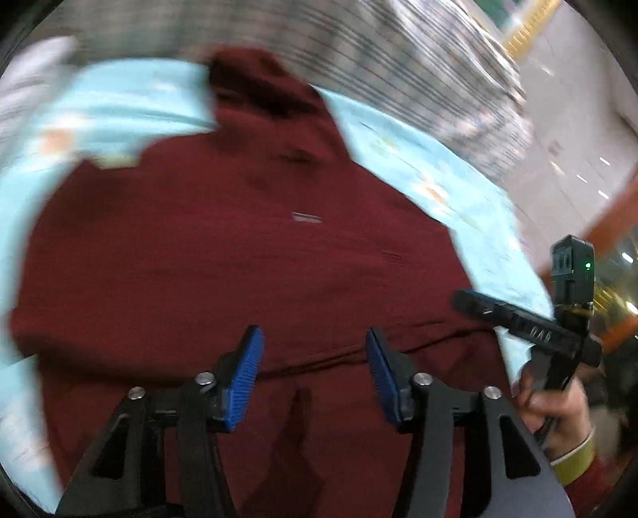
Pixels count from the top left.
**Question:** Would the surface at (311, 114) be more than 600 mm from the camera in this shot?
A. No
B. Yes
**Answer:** A

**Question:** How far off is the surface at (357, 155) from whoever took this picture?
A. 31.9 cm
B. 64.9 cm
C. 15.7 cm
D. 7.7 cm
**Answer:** A

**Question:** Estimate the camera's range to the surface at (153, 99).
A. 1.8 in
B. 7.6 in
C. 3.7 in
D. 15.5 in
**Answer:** B

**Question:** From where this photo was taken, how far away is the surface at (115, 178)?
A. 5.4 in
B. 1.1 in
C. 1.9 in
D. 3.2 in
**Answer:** A

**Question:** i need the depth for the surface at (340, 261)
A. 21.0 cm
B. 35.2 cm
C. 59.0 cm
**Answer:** A

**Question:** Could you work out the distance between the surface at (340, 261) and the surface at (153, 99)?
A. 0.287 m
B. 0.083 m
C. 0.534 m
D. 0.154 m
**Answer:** A

